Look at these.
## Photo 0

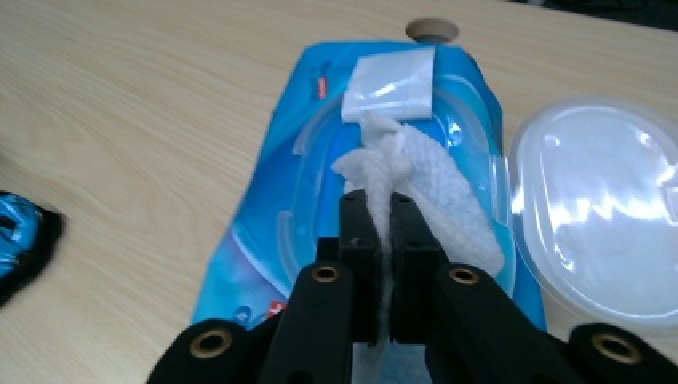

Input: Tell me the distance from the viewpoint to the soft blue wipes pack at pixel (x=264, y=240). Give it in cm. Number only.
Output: 13.3
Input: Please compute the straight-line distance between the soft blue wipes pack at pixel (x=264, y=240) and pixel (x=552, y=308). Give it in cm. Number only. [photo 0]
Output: 14.4
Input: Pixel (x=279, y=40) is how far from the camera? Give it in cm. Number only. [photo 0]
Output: 32.4
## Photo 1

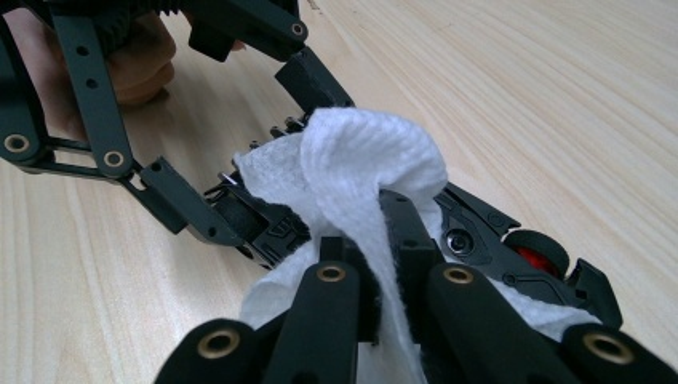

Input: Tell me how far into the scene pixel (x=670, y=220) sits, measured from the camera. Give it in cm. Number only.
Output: 15.6
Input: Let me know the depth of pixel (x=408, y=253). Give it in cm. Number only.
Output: 7.3
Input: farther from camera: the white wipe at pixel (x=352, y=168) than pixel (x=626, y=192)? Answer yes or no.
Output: no
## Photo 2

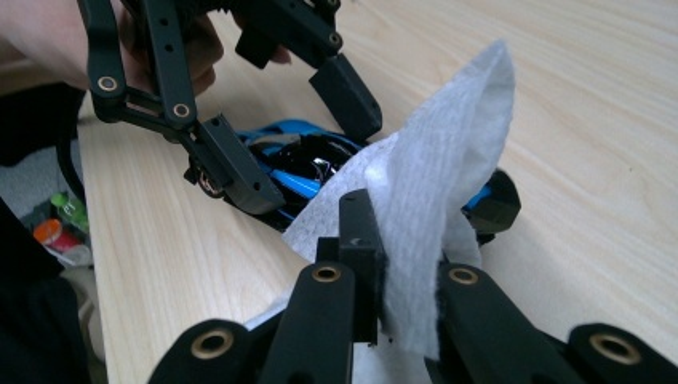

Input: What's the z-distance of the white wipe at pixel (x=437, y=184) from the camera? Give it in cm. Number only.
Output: 8.0
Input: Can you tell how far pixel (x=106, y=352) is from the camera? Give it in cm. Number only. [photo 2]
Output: 15.8
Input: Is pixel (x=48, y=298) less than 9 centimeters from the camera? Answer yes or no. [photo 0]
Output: no
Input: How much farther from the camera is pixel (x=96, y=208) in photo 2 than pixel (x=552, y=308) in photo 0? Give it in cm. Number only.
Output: 4.7
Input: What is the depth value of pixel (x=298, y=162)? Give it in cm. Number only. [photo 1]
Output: 10.6
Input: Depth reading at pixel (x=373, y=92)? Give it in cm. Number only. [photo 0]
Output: 15.1
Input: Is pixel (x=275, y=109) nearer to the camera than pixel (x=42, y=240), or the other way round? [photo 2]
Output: pixel (x=275, y=109)
